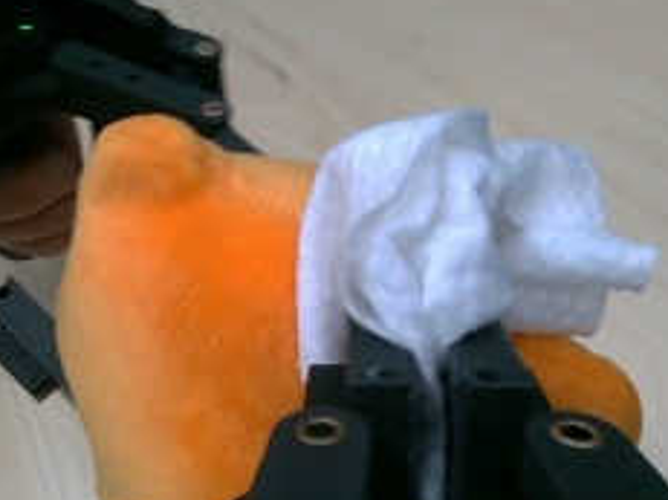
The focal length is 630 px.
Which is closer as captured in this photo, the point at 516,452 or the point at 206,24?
the point at 516,452

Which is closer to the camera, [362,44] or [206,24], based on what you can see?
[362,44]

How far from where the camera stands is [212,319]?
10.2 centimetres

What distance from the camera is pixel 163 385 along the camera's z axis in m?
0.099

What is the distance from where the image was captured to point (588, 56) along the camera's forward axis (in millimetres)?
358

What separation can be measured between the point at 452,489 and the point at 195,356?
0.046 meters

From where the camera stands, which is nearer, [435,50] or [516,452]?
[516,452]

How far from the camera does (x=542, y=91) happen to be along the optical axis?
0.343 metres

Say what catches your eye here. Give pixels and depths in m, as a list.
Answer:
- crumpled white wipe (449, 255): 0.088 m

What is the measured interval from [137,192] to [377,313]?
4.9 centimetres

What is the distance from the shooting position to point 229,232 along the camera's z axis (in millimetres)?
111

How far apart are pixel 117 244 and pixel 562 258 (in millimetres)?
72

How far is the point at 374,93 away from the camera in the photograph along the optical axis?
36.7cm

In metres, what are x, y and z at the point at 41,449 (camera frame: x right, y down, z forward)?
(-0.112, 0.077, 0.239)

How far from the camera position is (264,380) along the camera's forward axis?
101 millimetres

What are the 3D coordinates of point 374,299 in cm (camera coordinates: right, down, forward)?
(0.6, 0.7, 8.7)

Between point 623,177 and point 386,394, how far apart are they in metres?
0.254

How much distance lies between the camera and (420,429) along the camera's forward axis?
0.083 m
